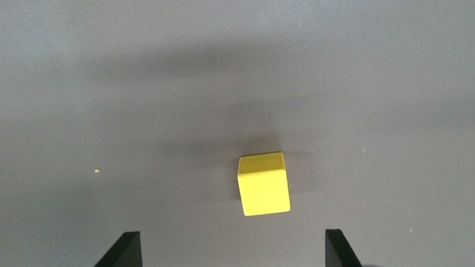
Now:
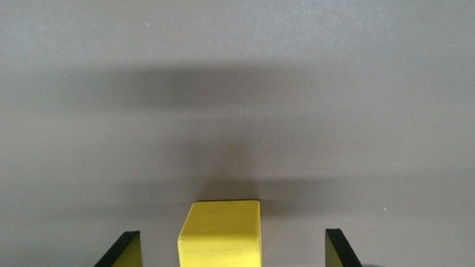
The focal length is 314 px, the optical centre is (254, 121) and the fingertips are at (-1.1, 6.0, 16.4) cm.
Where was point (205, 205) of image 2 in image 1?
[248, 158]
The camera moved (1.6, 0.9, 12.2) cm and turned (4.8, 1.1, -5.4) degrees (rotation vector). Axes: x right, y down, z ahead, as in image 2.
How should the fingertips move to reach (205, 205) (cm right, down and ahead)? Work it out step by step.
Same point in image 1: (248, 158)
Lens distortion: small
Without the rotation = (248, 158) rotated by (-4.8, -1.1, 5.4) degrees = (237, 184)
Shift in x = 237 - 205 = 32 px
Pixels from centre = 237 - 254 = -17 px
Depth = (focal length · move right - pixels from centre · move ahead) / shift = (314 · 1.6 - (-17) · 12.2) / 32 = (502.4 - (-207.4)) / 32 = 709.8 / 32 = 22.2 cm
Right of the camera = (x - centre x) · depth / focal length = (205 - 254) · 22.2 / 314 = -3.5 cm
Down from the camera = (y - centre y) · depth / focal length = (205 - 121) · 22.2 / 314 = 5.9 cm
From the fingertips = (right, down, depth) - fingertips = (-3.5, 5.9, 22.2) - (-1.1, 6.0, 16.4) = (-2.4, -0.1, 5.8) cm
Would the fingertips close on that exact spot? no
